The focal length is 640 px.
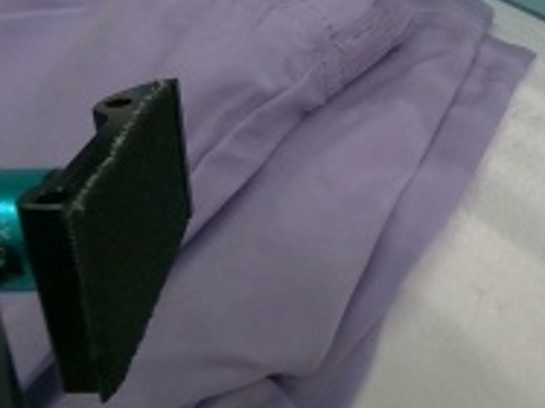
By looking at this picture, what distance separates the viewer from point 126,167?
88 millimetres

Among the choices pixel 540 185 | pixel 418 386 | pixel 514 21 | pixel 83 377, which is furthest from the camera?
pixel 514 21

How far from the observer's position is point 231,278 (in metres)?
0.14

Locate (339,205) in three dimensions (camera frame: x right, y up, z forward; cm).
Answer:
(1.6, 0.0, 15.1)

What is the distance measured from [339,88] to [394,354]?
0.07m

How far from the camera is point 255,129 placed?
0.15 meters

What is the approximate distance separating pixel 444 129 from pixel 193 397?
0.09m

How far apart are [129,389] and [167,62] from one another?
74mm

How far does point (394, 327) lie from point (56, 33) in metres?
0.12

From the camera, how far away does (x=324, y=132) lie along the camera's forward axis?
6.45 inches

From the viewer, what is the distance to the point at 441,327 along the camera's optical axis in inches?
5.46

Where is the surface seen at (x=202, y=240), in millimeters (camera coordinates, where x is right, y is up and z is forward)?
(-15, -8, 142)

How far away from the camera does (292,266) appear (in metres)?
0.14

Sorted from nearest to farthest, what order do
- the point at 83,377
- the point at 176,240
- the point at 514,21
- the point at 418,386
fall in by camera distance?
the point at 83,377, the point at 176,240, the point at 418,386, the point at 514,21

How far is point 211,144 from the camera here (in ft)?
0.47

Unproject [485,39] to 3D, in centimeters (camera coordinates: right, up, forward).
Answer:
(6.6, 5.1, 18.6)

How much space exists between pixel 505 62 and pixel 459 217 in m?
0.06

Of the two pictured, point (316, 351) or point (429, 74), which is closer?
point (316, 351)

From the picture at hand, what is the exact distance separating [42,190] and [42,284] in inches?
0.43

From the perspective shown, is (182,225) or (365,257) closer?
(182,225)

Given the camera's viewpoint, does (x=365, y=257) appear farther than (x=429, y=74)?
No

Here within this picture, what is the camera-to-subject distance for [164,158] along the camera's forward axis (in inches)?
3.96

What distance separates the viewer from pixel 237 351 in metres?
0.14
